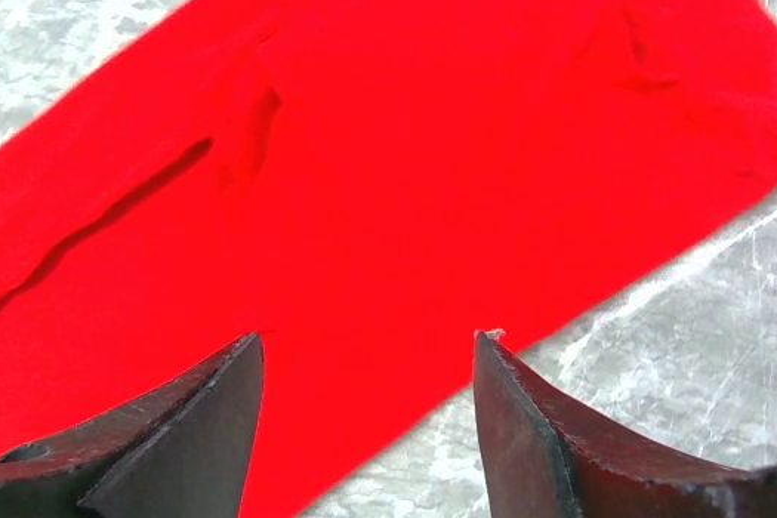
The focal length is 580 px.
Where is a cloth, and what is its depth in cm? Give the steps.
Pixel: (401, 139)
Edge pixels: (178, 10), (442, 400)
Span in pixels = sqrt((442 - 178)**2 + (400 - 10)**2) = 471 px
Physical span ~ 27.3 cm
Depth = focal length * physical span / span in pixels = 580 * 27.3 / 471 = 33.6 cm
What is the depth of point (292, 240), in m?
0.32
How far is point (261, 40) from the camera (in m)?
0.33
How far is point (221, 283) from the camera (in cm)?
32.5
